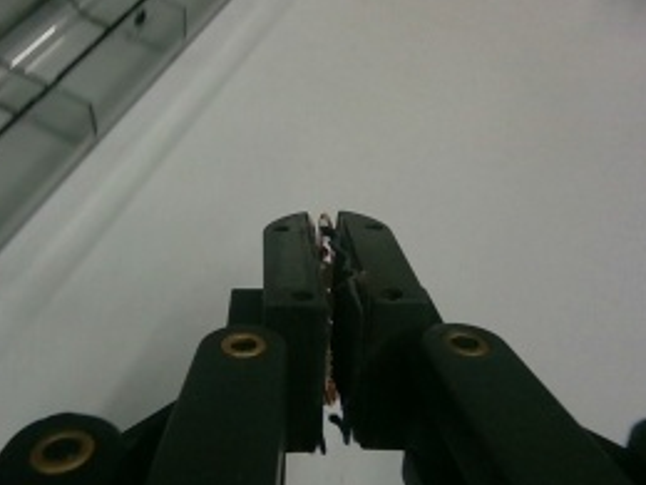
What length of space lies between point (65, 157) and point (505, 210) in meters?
0.162

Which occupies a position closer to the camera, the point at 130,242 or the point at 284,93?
the point at 130,242

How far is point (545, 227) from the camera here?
21.5 cm

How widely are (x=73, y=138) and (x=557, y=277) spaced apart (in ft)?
0.580

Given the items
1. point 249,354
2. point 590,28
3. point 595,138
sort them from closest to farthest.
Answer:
point 249,354 < point 595,138 < point 590,28

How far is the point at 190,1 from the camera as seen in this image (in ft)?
0.664

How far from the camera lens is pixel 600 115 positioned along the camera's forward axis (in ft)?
0.838

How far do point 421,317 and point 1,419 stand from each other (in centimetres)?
12.5

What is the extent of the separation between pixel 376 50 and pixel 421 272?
0.113 meters

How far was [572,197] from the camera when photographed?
0.226 meters

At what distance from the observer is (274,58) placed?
0.234 metres

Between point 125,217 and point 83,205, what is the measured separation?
15mm

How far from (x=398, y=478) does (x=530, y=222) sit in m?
0.111

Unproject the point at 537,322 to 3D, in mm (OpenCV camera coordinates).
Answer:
(73, 27, 193)

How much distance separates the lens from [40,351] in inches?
5.96

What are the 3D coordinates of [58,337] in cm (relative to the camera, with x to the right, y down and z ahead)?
(-7.9, 2.8, 15.5)

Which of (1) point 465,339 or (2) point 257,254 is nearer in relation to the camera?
(1) point 465,339

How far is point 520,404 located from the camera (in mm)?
63

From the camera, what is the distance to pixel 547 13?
289 millimetres

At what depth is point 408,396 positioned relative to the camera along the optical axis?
8.1cm

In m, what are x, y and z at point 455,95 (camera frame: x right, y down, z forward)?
(0.058, -0.065, 0.243)

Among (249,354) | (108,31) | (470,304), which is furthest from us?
(470,304)
